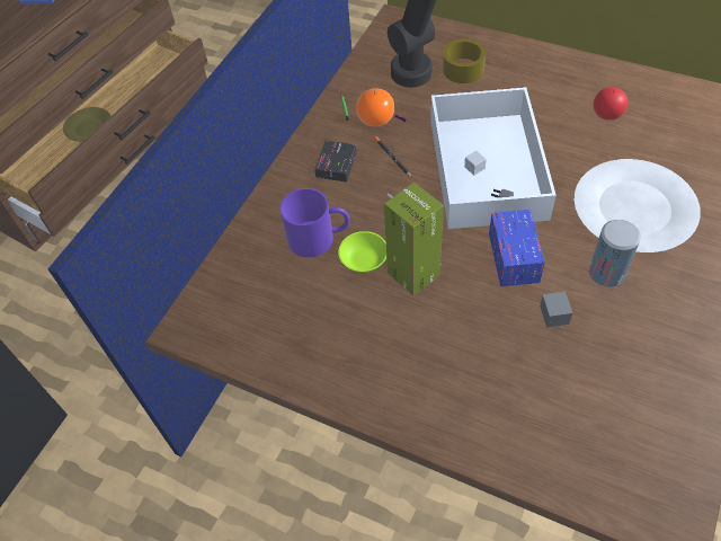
Q: Tell me the distance from the viewpoint to the box at column 336, row 161. Measure in meters.
A: 1.57 m
Q: Of the spot at column 524, row 515 and the mug at column 305, row 212, which sits deeper in the scene?
A: The spot at column 524, row 515
Q: Tell me which of the spot at column 341, row 167 and the spot at column 94, row 64 sits nearer to the lens.
A: The spot at column 341, row 167
Q: Does the gap between the lens and the spot at column 500, row 265 exceed 0.6 m?
A: Yes
Q: How far away does the spot at column 367, row 488 sit from the point where this was shot? Measure in meters.
A: 1.85 m
Q: The box at column 336, row 161 from the mug at column 305, row 212, distance? Measure in meters.
A: 0.15 m
Q: the depth at the plate at column 639, row 202? Measure in meters.
A: 1.49 m
Q: Estimate the distance that separates the plate at column 639, row 202 and the spot at column 524, row 515. Measure in meters.
A: 0.80 m
